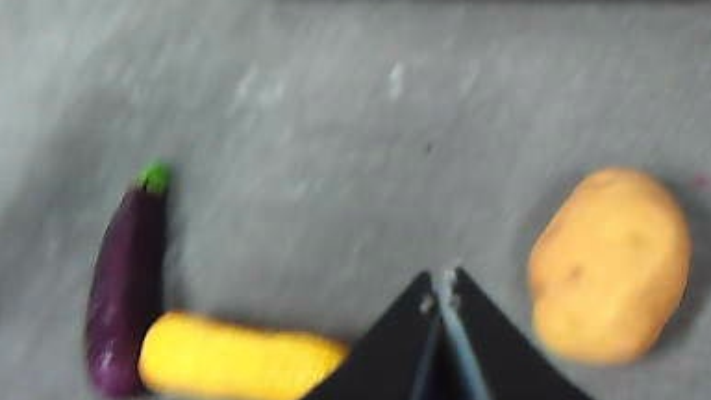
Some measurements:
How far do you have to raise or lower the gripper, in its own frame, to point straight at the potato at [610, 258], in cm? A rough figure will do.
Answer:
Move 11 centimeters down.
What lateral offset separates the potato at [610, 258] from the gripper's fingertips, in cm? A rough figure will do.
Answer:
Probably 7 centimeters right.
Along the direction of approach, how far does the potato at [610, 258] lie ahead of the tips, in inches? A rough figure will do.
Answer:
Approximately 8 inches.
